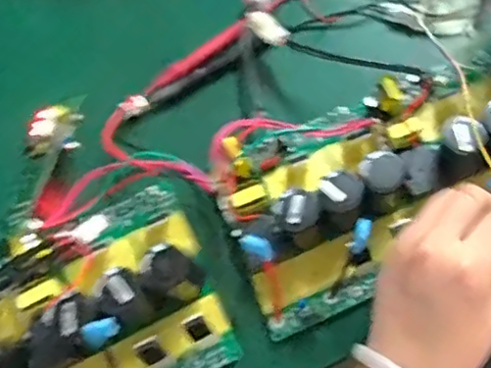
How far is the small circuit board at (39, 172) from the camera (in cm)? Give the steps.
Opposite edges: (61, 103), (26, 252)
Actual size ~ 11.1 cm
Size in the image = sqrt((61 - 26)**2 + (252 - 103)**2) = 153 px
Focal length ~ 610 px
Depth = focal length * actual size / size in the image = 610 * 11.1 / 153 = 44.3 cm
